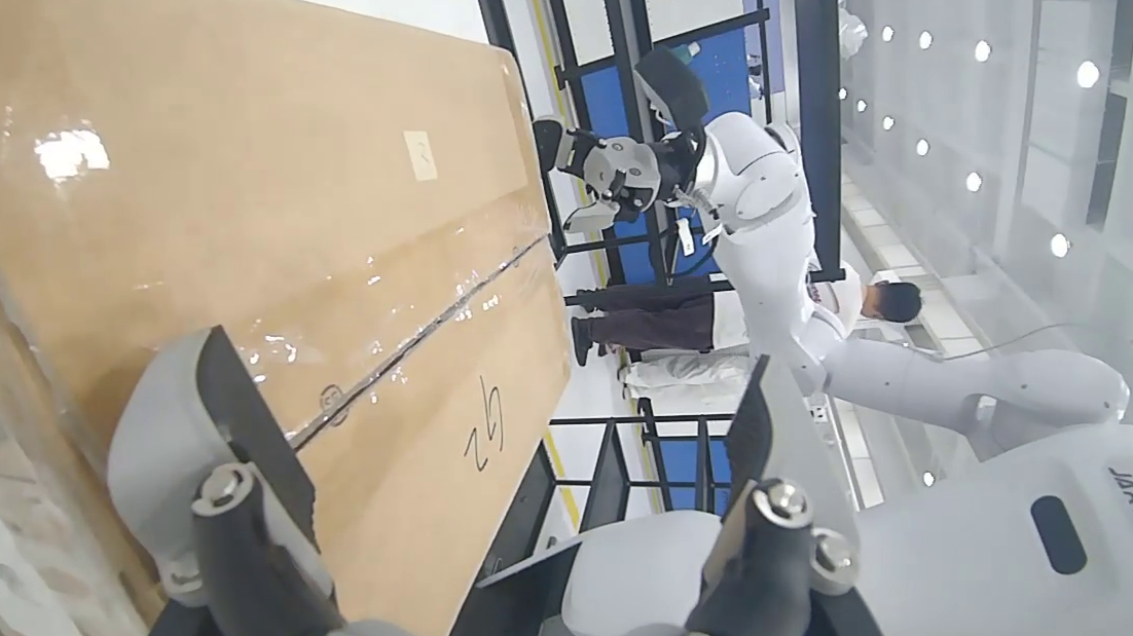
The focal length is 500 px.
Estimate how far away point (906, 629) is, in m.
0.379
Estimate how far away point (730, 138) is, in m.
0.490
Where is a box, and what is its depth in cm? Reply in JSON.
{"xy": [123, 162], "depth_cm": 9.6}
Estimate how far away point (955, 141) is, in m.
4.407
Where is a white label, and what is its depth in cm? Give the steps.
Pixel: (416, 140)
Endpoints: (415, 132), (428, 180)
Apparent size = √((428 - 415)² + (180 - 132)²) = 50 px
Actual size ≈ 2.0 cm
Depth = focal length × actual size / apparent size = 500 × 2.0 / 50 = 20.0 cm
